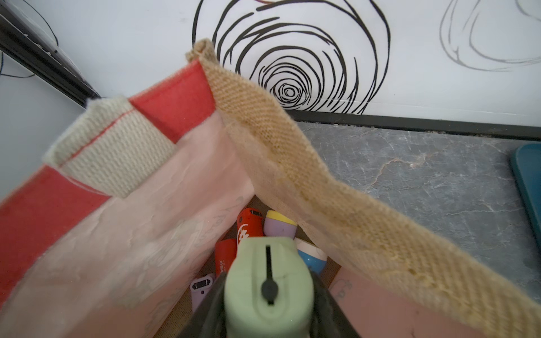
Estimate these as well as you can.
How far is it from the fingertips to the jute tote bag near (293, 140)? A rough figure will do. ~7 cm
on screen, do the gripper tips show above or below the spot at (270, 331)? above
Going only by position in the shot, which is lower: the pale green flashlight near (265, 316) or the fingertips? the pale green flashlight near (265, 316)
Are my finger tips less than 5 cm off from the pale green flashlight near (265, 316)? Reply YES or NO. YES
